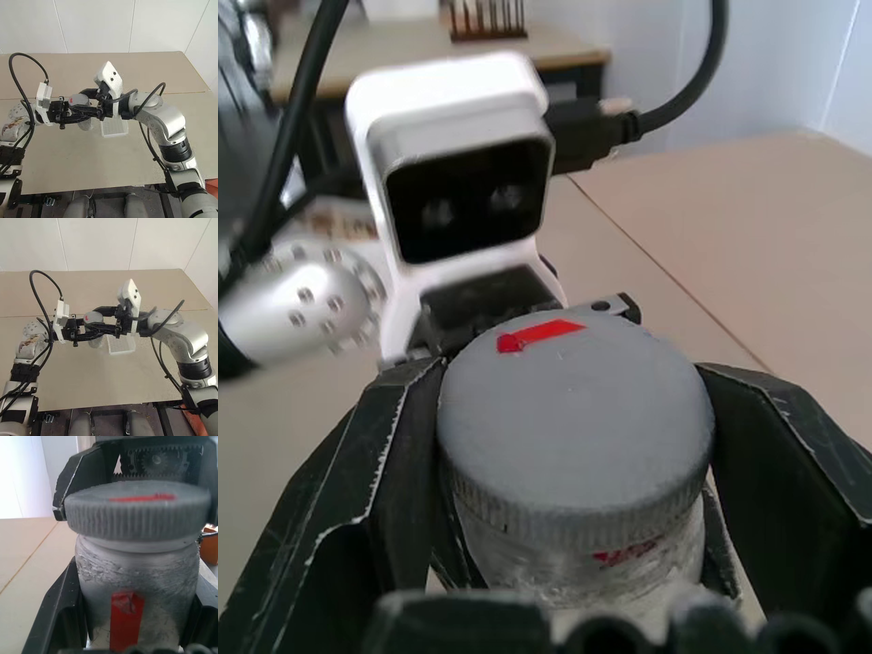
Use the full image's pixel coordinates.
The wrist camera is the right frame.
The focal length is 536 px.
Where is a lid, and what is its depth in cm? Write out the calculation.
Location: (571, 416)
Endpoints: (439, 411), (710, 448)
Apparent span = √((710 − 439)² + (448 − 411)²) = 274 px
Physical span ≈ 4.4 cm
Depth = focal length × physical span / apparent span = 536 × 4.4 / 274 = 8.6 cm
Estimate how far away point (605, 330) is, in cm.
10.4
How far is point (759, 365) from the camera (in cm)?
39.5
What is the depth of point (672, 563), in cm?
8.8
